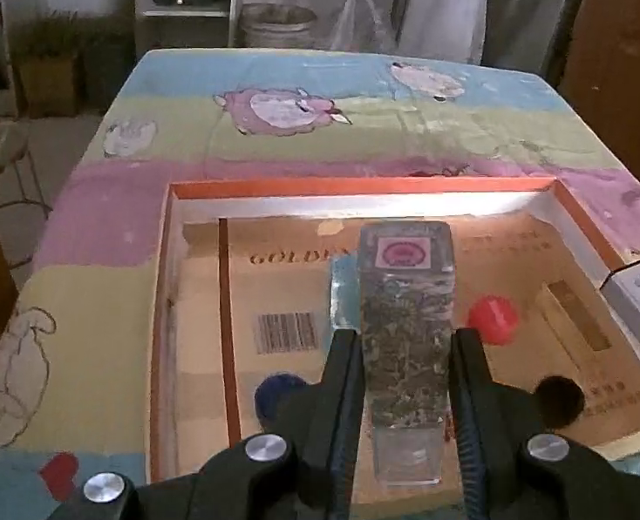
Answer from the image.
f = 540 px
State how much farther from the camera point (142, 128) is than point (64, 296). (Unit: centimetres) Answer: It's 16.1 centimetres deeper.
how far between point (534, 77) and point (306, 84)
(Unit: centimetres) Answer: 33.7 centimetres
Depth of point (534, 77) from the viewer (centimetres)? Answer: The depth is 67.3 centimetres.
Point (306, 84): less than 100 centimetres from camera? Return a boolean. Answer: true
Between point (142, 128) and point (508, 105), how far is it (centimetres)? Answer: Roughly 40.9 centimetres in a straight line.
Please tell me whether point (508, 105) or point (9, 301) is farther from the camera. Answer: point (508, 105)
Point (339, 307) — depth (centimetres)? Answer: It's about 29.9 centimetres away.
